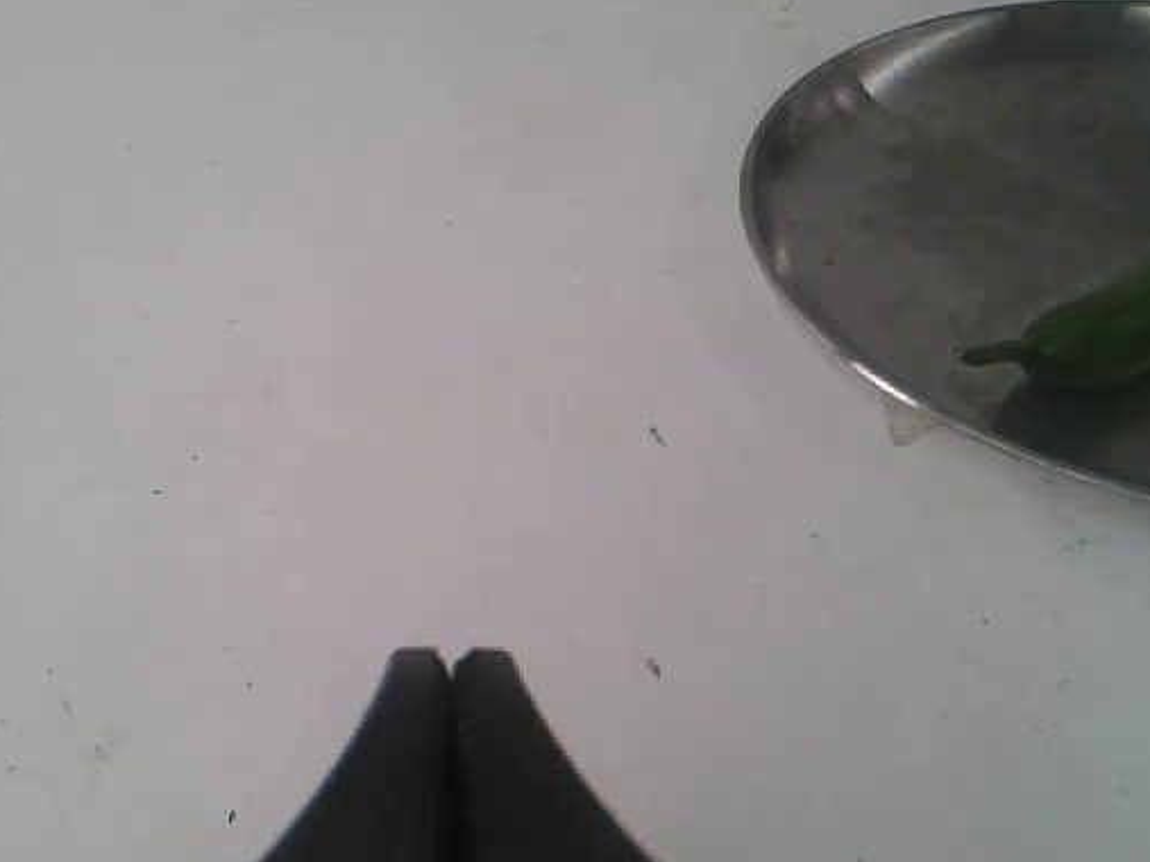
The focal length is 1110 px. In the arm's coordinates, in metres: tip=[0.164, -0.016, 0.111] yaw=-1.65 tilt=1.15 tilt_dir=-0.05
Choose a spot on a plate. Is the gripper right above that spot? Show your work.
Plate: pixel (849, 191)
Going straight down, the gripper lands: below the picture
Offset right in the picture ~ 0.127 m
Offset up in the picture ~ 0.254 m
Picture right, in the arm's axes = (cos(yaw), sin(yaw)) = (cos(-1.65), sin(-1.65)) = (-0.079, -0.997)
Picture up, in the arm's axes = (-sin(yaw), cos(yaw)) = (0.997, -0.079)
Move = offset right * picture right + offset up * picture up = 0.127 * (-0.079, -0.997) + 0.254 * (0.997, -0.079) = (0.243, -0.147) m
Goal = tip + move = (0.164, -0.016) + (0.243, -0.147) = (0.407, -0.163) m
Distance to move = sqrt(0.243**2 + (-0.147)**2) = 0.284 m
Lined up (within 0.02 m)? 0.284 >= 0.02, so no
